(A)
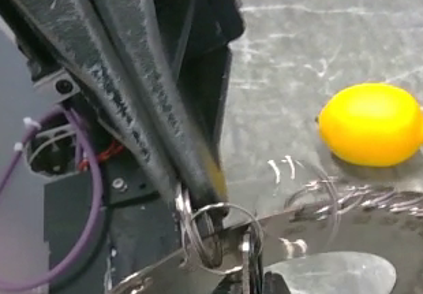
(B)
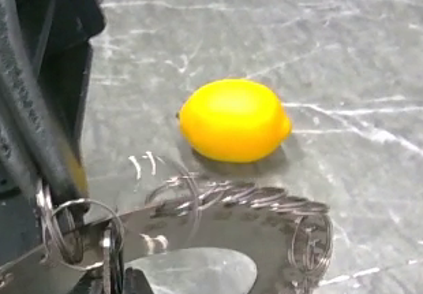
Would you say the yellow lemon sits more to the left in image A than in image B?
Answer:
No.
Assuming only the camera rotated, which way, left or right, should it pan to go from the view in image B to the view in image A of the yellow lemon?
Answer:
Left.
